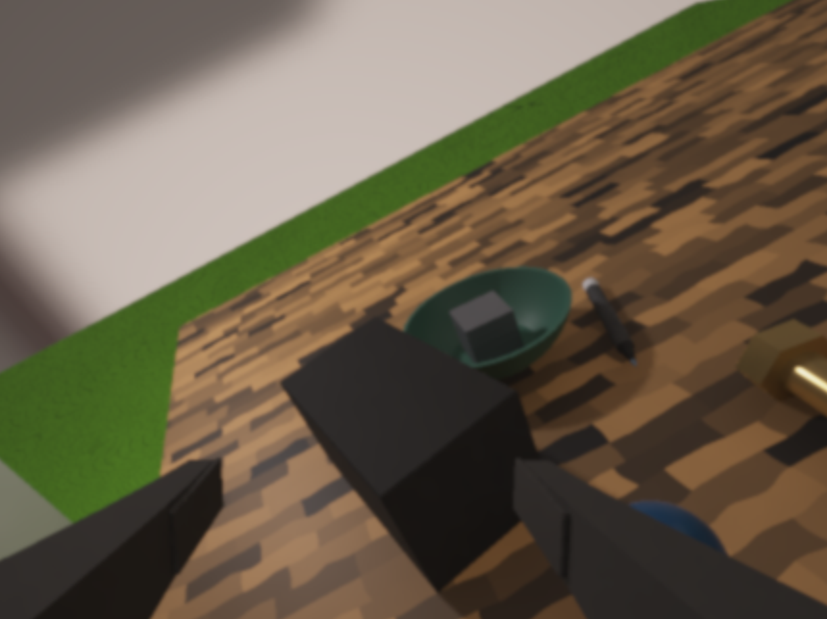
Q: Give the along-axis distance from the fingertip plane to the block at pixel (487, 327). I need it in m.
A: Looks like 0.19 m.
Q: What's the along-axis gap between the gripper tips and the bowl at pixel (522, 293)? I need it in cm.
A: About 24 cm, forward only.
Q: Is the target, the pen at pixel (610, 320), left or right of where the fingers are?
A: Confirmed: right.
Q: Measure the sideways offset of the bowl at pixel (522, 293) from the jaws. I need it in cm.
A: 11 cm to the right.
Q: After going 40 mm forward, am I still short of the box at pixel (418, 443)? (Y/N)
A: Y.
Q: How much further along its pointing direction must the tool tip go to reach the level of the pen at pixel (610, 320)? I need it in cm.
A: 19 cm more.
